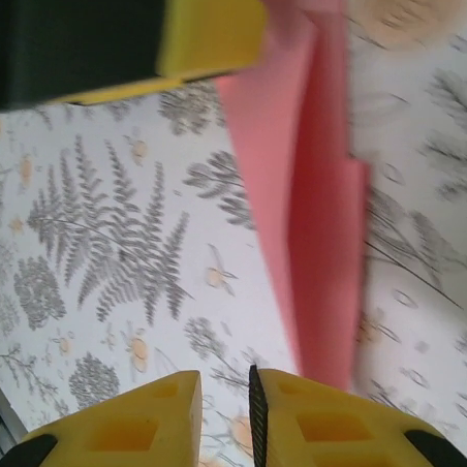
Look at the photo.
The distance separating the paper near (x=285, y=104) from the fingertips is 9 cm.
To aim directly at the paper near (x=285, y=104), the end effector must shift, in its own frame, up.
